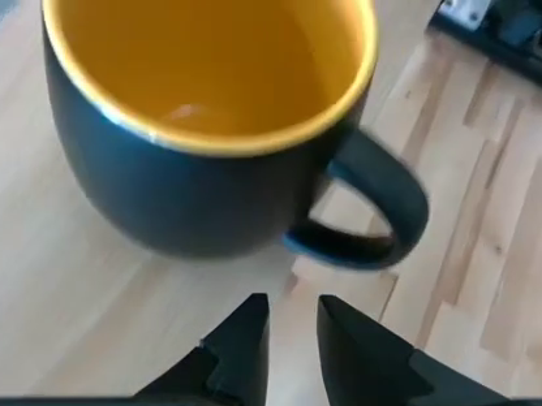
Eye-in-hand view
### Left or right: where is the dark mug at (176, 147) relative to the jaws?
Left

